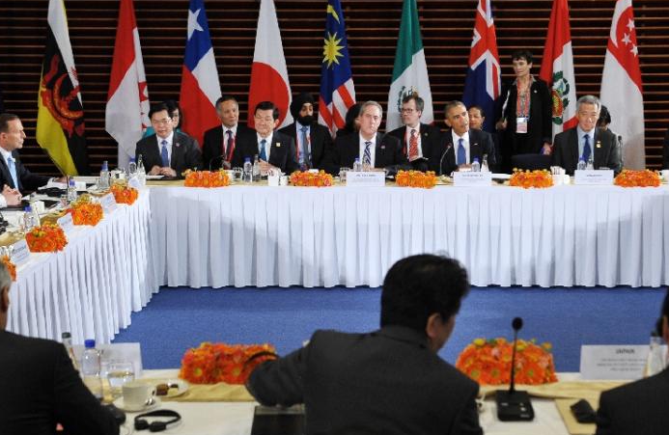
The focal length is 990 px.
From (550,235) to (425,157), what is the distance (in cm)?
132

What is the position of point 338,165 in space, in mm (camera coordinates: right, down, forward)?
(29, -393, 7437)

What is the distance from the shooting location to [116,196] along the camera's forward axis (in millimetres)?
6031

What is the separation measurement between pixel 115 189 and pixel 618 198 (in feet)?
10.7

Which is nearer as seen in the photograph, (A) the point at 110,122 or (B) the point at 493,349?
(B) the point at 493,349

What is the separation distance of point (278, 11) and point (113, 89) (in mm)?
1666

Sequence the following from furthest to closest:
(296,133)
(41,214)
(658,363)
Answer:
(296,133)
(41,214)
(658,363)

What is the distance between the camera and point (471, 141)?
24.5 ft

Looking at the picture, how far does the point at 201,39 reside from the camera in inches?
338

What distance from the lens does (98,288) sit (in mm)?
5520

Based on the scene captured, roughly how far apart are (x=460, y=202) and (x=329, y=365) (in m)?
4.43

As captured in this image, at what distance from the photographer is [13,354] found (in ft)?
7.30

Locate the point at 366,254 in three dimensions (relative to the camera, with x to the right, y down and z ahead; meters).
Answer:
(0.21, 0.25, 6.64)

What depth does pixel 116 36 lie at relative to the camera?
28.8 feet

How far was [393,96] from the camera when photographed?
8.66 m

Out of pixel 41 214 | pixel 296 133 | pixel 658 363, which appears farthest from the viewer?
pixel 296 133

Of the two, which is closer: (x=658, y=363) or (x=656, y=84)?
(x=658, y=363)

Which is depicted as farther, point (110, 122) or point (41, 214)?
point (110, 122)

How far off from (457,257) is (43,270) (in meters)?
2.87

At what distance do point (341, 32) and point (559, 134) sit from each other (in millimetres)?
2289

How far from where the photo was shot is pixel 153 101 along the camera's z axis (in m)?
9.21

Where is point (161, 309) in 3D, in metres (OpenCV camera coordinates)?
(-1.10, 0.58, 6.29)

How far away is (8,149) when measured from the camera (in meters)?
6.65
